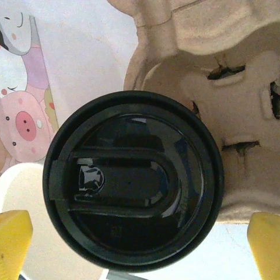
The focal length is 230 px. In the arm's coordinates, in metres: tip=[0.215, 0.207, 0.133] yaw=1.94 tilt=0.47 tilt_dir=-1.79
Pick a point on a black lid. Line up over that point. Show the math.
Black lid: at (133, 195)
Going straight down, the gripper lands at: (148, 210)
Error right in the image ≈ -0.007 m
Error up in the image ≈ 0.006 m
Image right, in the arm's axes = (cos(yaw), sin(yaw)) = (cos(1.94), sin(1.94)) = (-0.361, 0.933)
Image up, in the arm's axes = (-sin(yaw), cos(yaw)) = (-0.933, -0.361)
Move = error right * image right + error up * image up = -0.007 * (-0.361, 0.933) + 0.006 * (-0.933, -0.361) = (-0.003, -0.009) m
Goal = tip + move = (0.215, 0.207) + (-0.003, -0.009) = (0.212, 0.198) m
Length of the move = sqrt((-0.003)^2 + (-0.009)^2) = 0.009 m
Lined up already (within 0.02 m)? 0.009 < 0.02, so yes
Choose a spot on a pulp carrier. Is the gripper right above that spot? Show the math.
Pulp carrier: at (242, 105)
Going straight down, the gripper lands at: (148, 210)
Error right in the image ≈ 0.037 m
Error up in the image ≈ 0.045 m
Image right, in the arm's axes = (cos(yaw), sin(yaw)) = (cos(1.94), sin(1.94)) = (-0.361, 0.933)
Image up, in the arm's axes = (-sin(yaw), cos(yaw)) = (-0.933, -0.361)
Move = error right * image right + error up * image up = 0.037 * (-0.361, 0.933) + 0.045 * (-0.933, -0.361) = (-0.055, 0.018) m
Goal = tip + move = (0.215, 0.207) + (-0.055, 0.018) = (0.160, 0.225) m
Length of the move = sqrt((-0.055)^2 + 0.018^2) = 0.058 m
Lined up (within 0.02 m)? 0.058 >= 0.02, so no
